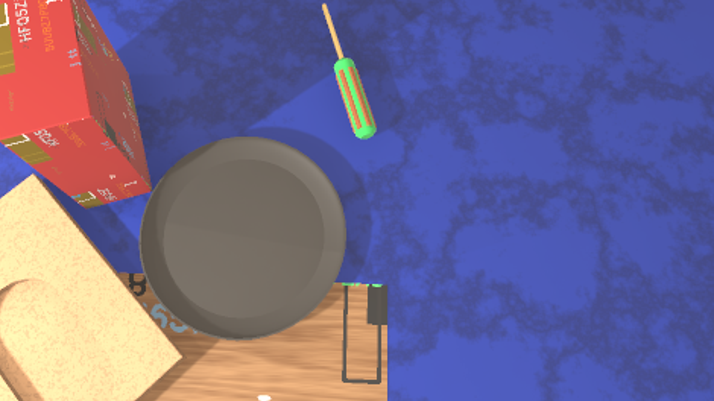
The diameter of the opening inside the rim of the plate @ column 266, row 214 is 0.132 meters.
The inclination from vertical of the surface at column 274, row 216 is 90°.
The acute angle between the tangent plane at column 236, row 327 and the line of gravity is 64°.
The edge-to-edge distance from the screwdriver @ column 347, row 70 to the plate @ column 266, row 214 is 0.035 meters.
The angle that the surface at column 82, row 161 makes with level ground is 90°.
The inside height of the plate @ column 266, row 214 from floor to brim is 0.008 meters.
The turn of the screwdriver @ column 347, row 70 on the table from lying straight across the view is 73°.
